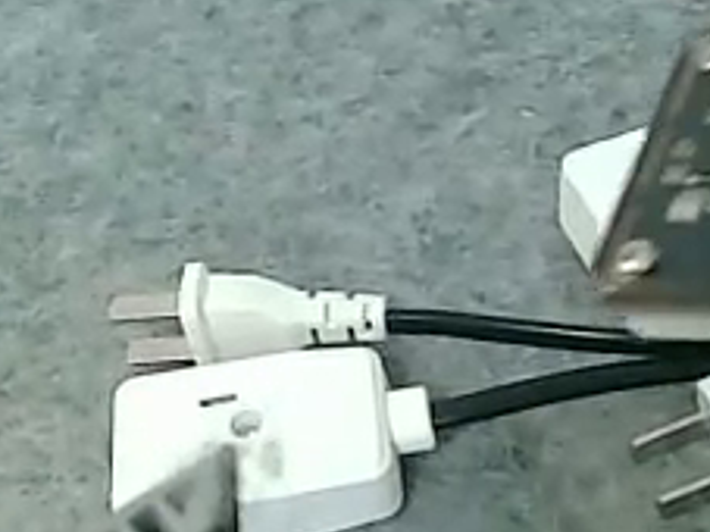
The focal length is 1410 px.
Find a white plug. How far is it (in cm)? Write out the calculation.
Pixel: (317, 427)
Edges: (113, 475), (431, 423)
Apparent span = sqrt((431 - 113)**2 + (475 - 423)**2) = 322 px
Physical span ~ 5.5 cm
Depth = focal length * physical span / apparent span = 1410 * 5.5 / 322 = 24.1 cm
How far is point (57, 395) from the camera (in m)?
0.277
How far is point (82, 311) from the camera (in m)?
0.289
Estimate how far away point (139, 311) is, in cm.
26.7
